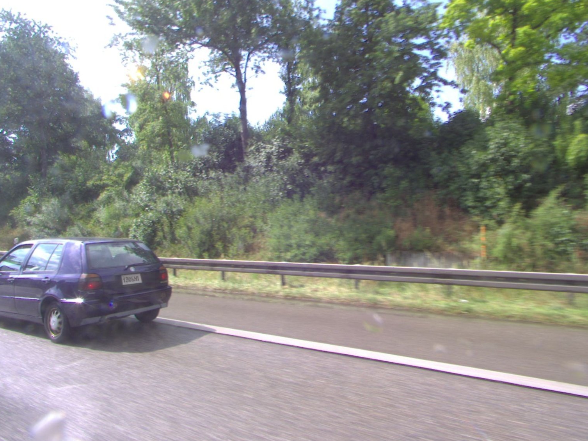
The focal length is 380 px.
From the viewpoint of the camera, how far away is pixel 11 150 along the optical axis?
33663 mm

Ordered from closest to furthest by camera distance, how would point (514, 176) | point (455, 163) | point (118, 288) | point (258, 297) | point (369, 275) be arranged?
point (118, 288) < point (369, 275) < point (258, 297) < point (514, 176) < point (455, 163)

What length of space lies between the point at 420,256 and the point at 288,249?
4205 mm

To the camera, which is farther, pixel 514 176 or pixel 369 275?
pixel 514 176

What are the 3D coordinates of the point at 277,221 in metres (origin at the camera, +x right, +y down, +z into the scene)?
(-0.63, 0.04, 14.62)

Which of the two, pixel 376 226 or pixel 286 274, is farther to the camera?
pixel 376 226

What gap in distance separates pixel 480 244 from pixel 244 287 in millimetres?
6207

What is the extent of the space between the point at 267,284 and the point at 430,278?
408 centimetres

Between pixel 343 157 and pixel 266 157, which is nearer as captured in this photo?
pixel 343 157

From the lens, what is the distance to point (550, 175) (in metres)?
10.9

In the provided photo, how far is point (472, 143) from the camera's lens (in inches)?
476

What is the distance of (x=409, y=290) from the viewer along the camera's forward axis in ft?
27.0

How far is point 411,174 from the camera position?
15.7m

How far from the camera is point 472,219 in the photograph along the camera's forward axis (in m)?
11.6

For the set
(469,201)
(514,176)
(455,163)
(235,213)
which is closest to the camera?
(514,176)

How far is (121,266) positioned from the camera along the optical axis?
213 inches

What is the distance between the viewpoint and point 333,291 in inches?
348

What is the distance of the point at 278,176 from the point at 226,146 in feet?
14.8

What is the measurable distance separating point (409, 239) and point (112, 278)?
8.62 m

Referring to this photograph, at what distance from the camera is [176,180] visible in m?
19.0

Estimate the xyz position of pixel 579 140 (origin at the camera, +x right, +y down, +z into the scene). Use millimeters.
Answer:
(7366, -1988, 9947)

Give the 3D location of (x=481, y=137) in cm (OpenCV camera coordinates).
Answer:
(581, -246, 1195)

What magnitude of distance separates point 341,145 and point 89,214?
15.6 metres
